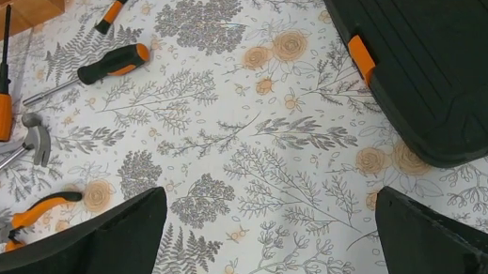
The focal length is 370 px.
(1) Which horizontal direction in the camera image points from the orange-handled pliers at pixel (26, 219) toward the black-handled screwdriver at pixel (122, 59): left or right?
[1] left
[2] right
Solution: 2
(2) Going sideways from the left border of the picture to the orange-handled pliers at pixel (26, 219), would the path cross the black-handled screwdriver at pixel (122, 59)'s horizontal position?
[1] yes
[2] no
Solution: 2
(3) After applying np.flipud to the image, which would appear higher, the hammer at pixel (37, 141) or the black-handled screwdriver at pixel (122, 59)?
[1] the hammer
[2] the black-handled screwdriver
Solution: 1
(4) Suppose the image is mirrored so that its left and right trade places. Is the hammer at pixel (37, 141) then on the left or right side?
[1] right
[2] left
Solution: 1
(5) Which half of a non-mirrored copy of this photo contains the hammer at pixel (37, 141), left or right?
[1] right
[2] left
Solution: 2
